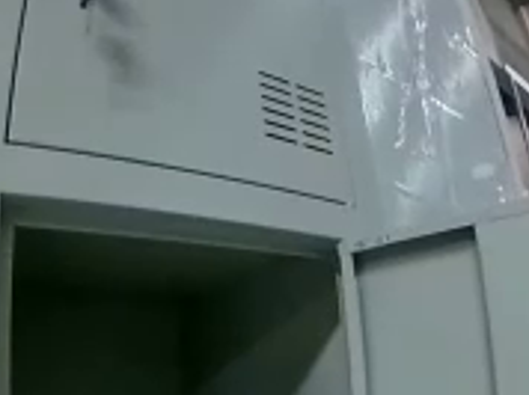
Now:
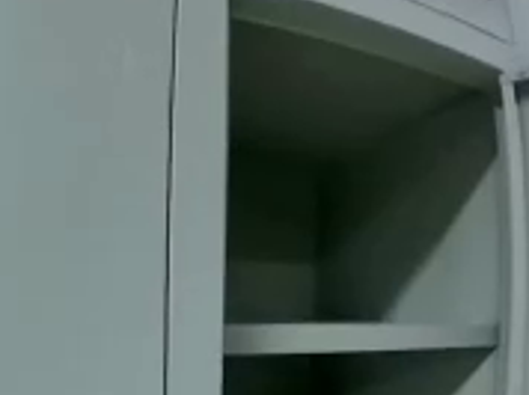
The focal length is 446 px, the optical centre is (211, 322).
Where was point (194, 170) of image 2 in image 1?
out of view
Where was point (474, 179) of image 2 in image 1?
[321, 339]
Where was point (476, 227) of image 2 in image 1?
[326, 387]
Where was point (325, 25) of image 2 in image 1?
[126, 223]
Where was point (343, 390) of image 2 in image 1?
out of view
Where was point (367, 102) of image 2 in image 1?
[209, 256]
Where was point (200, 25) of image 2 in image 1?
out of view
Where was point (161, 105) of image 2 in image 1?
out of view
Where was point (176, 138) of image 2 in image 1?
out of view
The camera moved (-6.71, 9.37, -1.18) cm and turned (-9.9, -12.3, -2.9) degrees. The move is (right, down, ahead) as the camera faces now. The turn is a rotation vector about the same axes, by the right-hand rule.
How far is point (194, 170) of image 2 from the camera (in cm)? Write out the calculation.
Match in image 1: out of view, so can't triangulate
Estimated depth: about 22.7 cm
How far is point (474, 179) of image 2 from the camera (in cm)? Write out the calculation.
Match in image 1: (321, 339)
Lens distortion: too large to triangulate
Estimated depth: about 39.6 cm
